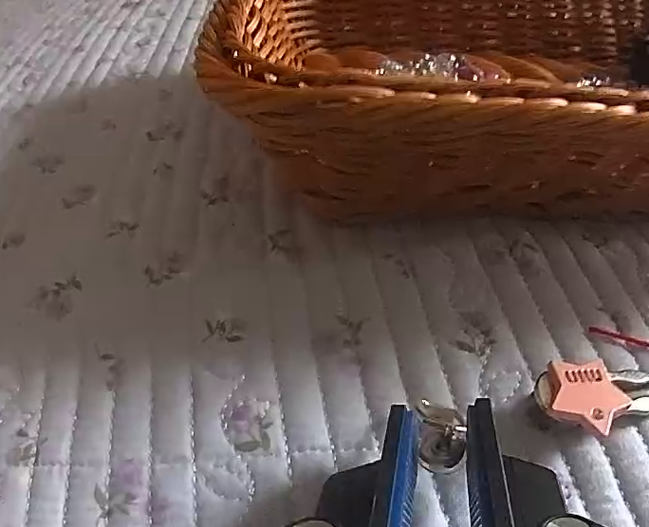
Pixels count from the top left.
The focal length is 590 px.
- distance camera the small metal earring near (440, 441)
Reply in plain English.
- The camera is separated from the small metal earring near (440, 441) by 0.129 m.
- Work out how far the spot at (14, 251) is from the camera's viewpoint. Reply in plain English.
- Along the camera's viewing axis, the spot at (14, 251) is 0.185 m out.
- Which lies at the greater depth: the spot at (76, 175) or the spot at (27, 440)? Reply in plain English.
- As for the spot at (76, 175) and the spot at (27, 440), the farther away is the spot at (76, 175).
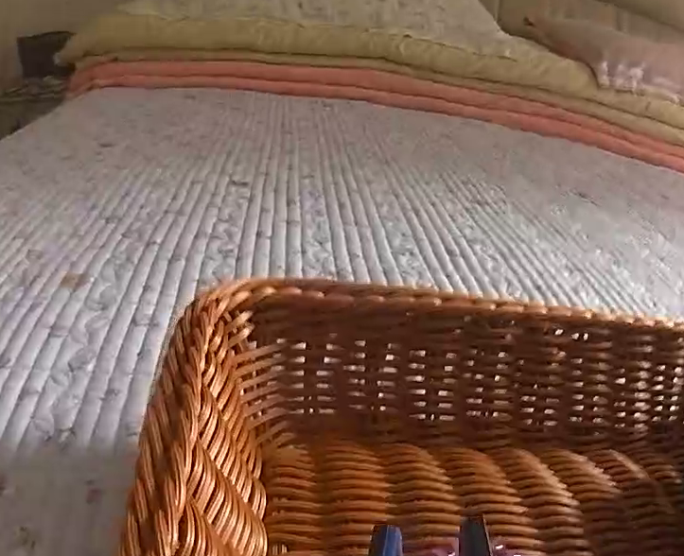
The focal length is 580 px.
- distance camera the brown wicker basket near (206, 488)
Reply in plain English.
- The camera is separated from the brown wicker basket near (206, 488) by 0.143 m.
- Work out how far the spot at (534, 239) is from the camera's viewpoint. Reply in plain English.
- Along the camera's viewing axis, the spot at (534, 239) is 0.491 m out.
- Which lies at the greater depth: the quilted bedspread near (339, 185) or the spot at (129, 133)? Reply in plain English.
- As for the quilted bedspread near (339, 185) and the spot at (129, 133), the farther away is the spot at (129, 133).
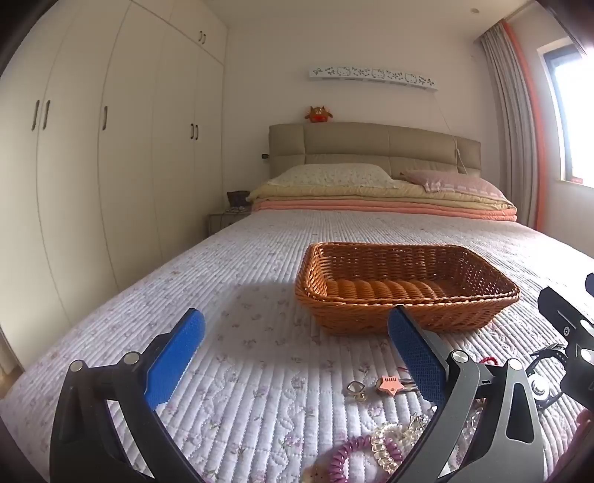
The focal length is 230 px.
- distance camera the spot at (160, 240)
Reply in plain English.
- The camera is separated from the spot at (160, 240) by 1.240 m.
- Work out how far the spot at (408, 257) is from the camera's viewpoint. Reply in plain English.
- Along the camera's viewing axis, the spot at (408, 257) is 0.347 m out.
- Which lies at the greater depth: the spot at (340, 200) or the spot at (475, 122)? Reply in plain English.
- As for the spot at (340, 200) and the spot at (475, 122), the farther away is the spot at (475, 122).
